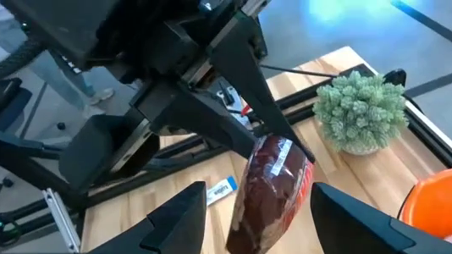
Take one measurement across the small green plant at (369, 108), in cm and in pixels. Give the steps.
Real span ~ 14.4 cm
Edge pixels: (320, 126), (403, 96)
Span in the image = sqrt((403 - 320)**2 + (126 - 96)**2) = 88 px
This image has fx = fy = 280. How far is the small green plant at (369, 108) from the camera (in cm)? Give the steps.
Depth = focal length * real span / span in the image = 280 * 14.4 / 88 = 45.8 cm
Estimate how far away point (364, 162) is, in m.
0.522
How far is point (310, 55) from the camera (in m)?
2.185
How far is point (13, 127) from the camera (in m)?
2.433
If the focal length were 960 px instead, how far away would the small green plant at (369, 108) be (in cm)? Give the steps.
Depth = focal length * real span / span in the image = 960 * 14.4 / 88 = 157.1 cm
